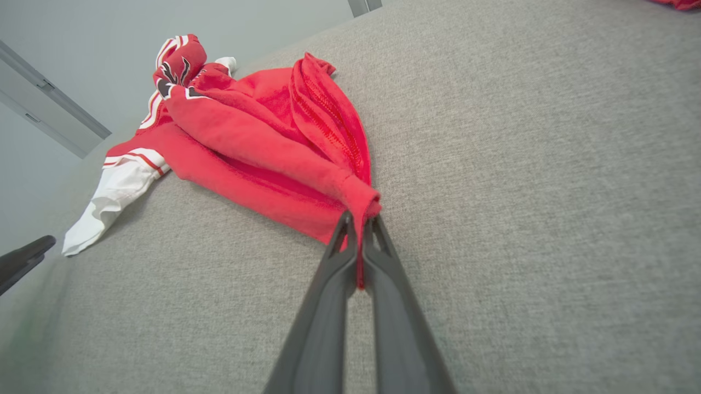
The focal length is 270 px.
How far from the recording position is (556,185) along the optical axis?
0.117 m

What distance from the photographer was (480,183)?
0.131 m

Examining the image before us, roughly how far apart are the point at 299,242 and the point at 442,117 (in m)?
0.113

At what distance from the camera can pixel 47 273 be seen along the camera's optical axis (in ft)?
0.857

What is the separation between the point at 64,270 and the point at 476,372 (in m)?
0.356

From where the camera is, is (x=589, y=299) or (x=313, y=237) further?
(x=313, y=237)

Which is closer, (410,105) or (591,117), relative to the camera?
(591,117)

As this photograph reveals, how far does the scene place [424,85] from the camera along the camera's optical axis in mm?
187

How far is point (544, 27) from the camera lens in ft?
0.583

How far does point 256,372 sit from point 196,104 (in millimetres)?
186

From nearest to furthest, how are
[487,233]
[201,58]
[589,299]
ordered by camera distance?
1. [589,299]
2. [487,233]
3. [201,58]

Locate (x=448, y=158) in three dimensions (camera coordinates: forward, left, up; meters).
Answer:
(0.145, -0.053, 0.020)

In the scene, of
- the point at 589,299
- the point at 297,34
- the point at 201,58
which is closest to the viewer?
the point at 589,299

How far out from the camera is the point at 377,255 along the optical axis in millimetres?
79

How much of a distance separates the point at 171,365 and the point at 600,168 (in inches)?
9.42

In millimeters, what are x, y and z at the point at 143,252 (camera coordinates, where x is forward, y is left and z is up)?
(207, 160, -44)

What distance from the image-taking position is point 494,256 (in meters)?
0.113

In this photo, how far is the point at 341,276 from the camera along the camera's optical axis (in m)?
0.074

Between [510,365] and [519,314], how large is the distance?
0.060ft

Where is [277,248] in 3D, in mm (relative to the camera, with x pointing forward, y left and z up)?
(157, 42, -30)

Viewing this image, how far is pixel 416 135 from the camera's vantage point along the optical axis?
0.162 metres

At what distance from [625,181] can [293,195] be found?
15.8 centimetres

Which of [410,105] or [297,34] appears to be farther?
[297,34]
